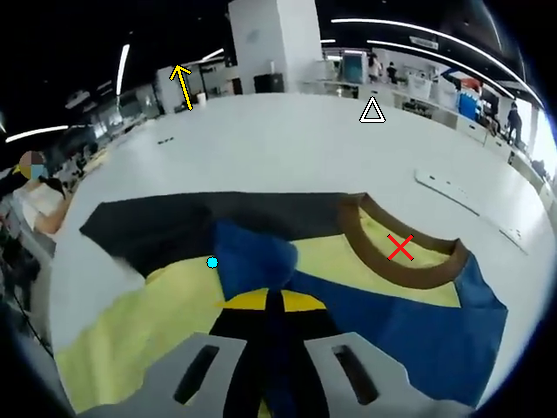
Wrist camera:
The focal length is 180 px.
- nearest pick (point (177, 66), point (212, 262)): Point (212, 262).
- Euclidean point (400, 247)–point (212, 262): 16.4 cm.
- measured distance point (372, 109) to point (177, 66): 700.7 cm.
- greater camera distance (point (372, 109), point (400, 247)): Point (372, 109).
